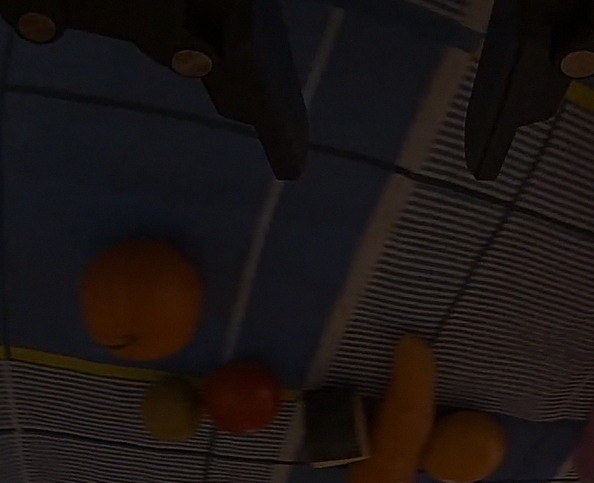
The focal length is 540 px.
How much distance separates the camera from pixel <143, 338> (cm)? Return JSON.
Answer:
{"answer_cm": 15.9}
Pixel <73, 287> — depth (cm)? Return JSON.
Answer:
{"answer_cm": 18.5}
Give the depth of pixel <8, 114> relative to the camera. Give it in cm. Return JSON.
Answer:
{"answer_cm": 14.8}
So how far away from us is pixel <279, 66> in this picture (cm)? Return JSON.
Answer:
{"answer_cm": 9.3}
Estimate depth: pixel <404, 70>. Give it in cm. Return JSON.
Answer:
{"answer_cm": 15.3}
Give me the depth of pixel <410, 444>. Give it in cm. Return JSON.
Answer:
{"answer_cm": 21.6}
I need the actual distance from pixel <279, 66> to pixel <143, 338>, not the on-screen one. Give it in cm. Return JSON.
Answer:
{"answer_cm": 10.0}
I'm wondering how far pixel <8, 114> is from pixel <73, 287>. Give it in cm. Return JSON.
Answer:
{"answer_cm": 6.8}
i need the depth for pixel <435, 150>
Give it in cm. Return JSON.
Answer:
{"answer_cm": 16.7}
